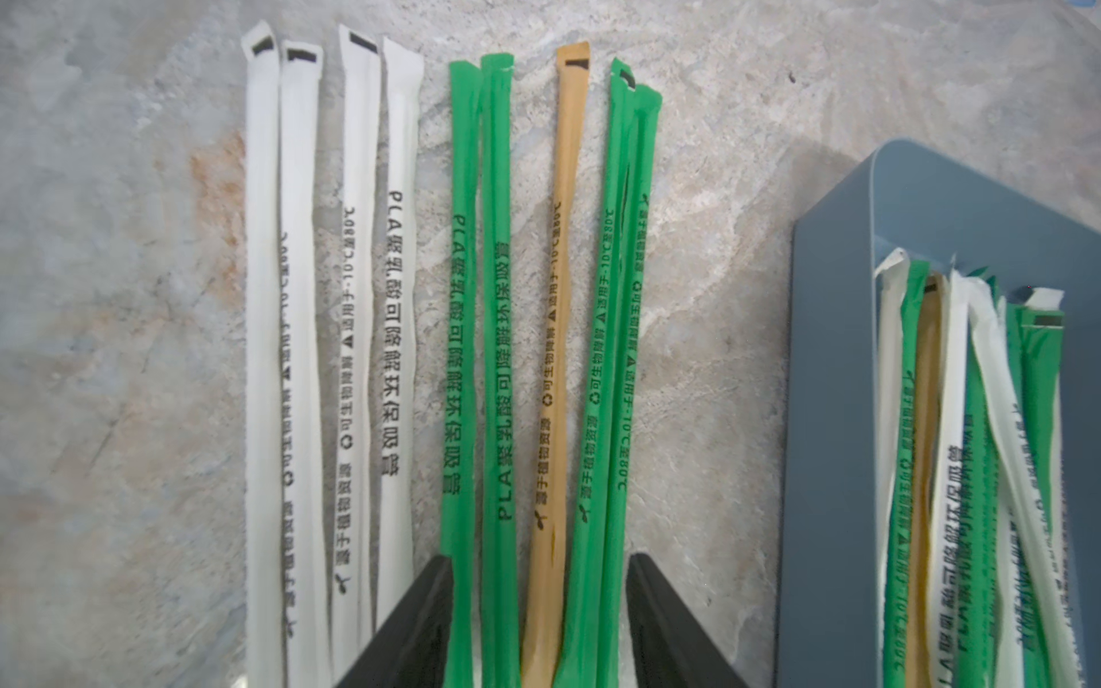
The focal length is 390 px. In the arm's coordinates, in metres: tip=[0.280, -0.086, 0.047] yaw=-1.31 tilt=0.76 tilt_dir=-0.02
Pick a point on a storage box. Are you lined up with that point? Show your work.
Storage box: pixel (912, 202)
Going straight down, the gripper lands at: (519, 541)
Error right in the picture ≈ 0.177 m
Error up in the picture ≈ 0.131 m
Picture right, in the arm's axes = (cos(yaw), sin(yaw)) = (cos(-1.31), sin(-1.31)) = (0.258, -0.966)
Picture up, in the arm's axes = (-sin(yaw), cos(yaw)) = (0.966, 0.258)
Move = error right · picture right + error up · picture up = 0.177 · (0.258, -0.966) + 0.131 · (0.966, 0.258) = (0.172, -0.137) m
Target = tip + move = (0.280, -0.086) + (0.172, -0.137) = (0.452, -0.223) m
Distance to move = √(0.172² + (-0.137)²) = 0.220 m
Lined up (within 0.02 m)? 0.220 ≥ 0.02, so no
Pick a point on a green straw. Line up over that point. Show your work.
Green straw: pixel (499, 503)
Going straight down, the gripper lands at: (519, 541)
Error right in the picture ≈ -0.007 m
Error up in the picture ≈ 0.011 m
Picture right, in the arm's axes = (cos(yaw), sin(yaw)) = (cos(-1.31), sin(-1.31)) = (0.258, -0.966)
Picture up, in the arm's axes = (-sin(yaw), cos(yaw)) = (0.966, 0.258)
Move = error right · picture right + error up · picture up = -0.007 · (0.258, -0.966) + 0.011 · (0.966, 0.258) = (0.009, 0.010) m
Target = tip + move = (0.280, -0.086) + (0.009, 0.010) = (0.289, -0.076) m
Distance to move = √(0.009² + 0.010²) = 0.013 m
Lined up before the move (within 0.02 m)? 0.013 < 0.02, so yes
